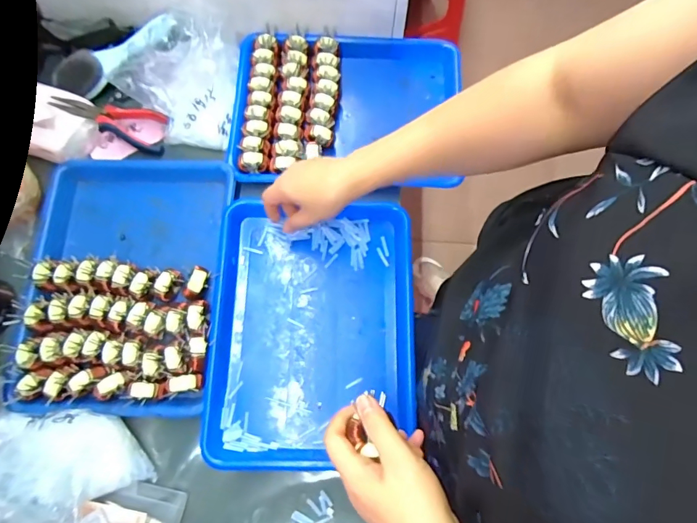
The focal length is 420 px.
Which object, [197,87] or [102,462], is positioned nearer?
[102,462]

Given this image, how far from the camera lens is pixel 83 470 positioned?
1.470ft

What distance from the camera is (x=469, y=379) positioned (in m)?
0.298

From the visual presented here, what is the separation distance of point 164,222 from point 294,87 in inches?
10.44

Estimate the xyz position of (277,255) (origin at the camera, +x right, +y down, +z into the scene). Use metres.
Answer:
(-0.095, -0.008, 0.567)

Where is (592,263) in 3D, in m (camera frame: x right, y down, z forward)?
(0.112, 0.001, 0.192)

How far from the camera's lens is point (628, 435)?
0.166m

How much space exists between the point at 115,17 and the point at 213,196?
303 millimetres

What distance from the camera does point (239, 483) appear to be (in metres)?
0.524

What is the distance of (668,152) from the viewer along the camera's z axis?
0.180 meters

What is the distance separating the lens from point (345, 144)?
623mm

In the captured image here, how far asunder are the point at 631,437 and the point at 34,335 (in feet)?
1.942

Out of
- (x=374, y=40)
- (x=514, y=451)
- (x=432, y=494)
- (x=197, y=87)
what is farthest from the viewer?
(x=374, y=40)

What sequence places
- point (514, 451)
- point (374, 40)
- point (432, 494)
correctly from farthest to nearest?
point (374, 40) > point (432, 494) > point (514, 451)

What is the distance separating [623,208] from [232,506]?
1.704 feet

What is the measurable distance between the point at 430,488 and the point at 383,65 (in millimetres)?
583

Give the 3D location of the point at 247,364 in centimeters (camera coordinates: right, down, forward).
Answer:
(-12.7, 13.0, 52.6)

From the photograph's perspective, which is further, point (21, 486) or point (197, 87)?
point (197, 87)

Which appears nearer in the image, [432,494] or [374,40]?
[432,494]

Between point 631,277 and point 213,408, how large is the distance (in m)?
0.462

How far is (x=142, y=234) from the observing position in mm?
575

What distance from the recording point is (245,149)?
0.572 m

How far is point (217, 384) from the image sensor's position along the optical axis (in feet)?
1.681
